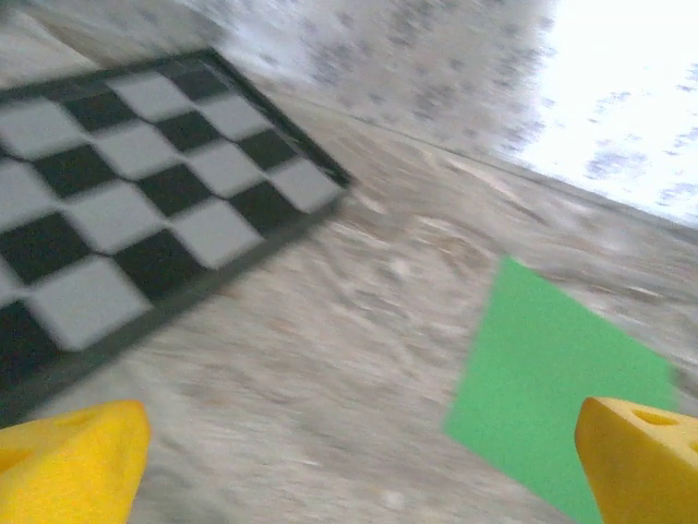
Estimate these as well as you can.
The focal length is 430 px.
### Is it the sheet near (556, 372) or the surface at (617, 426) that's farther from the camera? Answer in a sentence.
The sheet near (556, 372) is the farther one.

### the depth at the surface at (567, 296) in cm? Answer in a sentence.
That's 41.3 cm.

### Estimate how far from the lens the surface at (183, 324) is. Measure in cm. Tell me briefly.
26.8 cm, roughly.

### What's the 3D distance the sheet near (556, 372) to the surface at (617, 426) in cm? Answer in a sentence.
It comes to 30.6 cm.

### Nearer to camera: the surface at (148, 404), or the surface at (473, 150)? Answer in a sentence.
I'd say the surface at (148, 404).

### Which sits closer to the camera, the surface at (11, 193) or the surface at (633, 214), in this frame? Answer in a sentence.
The surface at (11, 193) is nearer.

